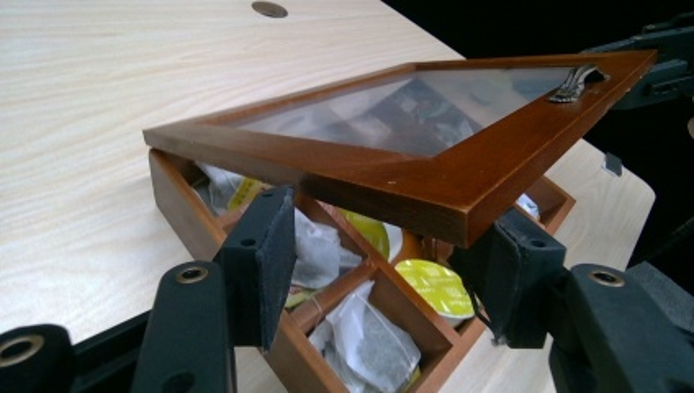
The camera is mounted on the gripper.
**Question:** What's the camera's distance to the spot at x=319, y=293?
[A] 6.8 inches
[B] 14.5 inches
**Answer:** [A]

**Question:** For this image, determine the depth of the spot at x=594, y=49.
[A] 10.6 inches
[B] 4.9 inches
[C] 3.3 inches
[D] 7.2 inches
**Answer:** [A]

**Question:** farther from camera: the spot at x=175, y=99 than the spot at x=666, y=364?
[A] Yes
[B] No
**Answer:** [A]

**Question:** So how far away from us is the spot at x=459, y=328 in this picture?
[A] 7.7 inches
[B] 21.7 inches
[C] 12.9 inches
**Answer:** [A]

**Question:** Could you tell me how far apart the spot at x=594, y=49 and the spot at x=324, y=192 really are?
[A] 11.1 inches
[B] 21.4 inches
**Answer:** [A]

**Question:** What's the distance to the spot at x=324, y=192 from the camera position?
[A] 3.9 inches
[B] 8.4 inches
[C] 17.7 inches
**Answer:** [A]

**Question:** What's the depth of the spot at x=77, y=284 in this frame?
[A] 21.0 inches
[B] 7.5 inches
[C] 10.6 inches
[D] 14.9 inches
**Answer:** [B]

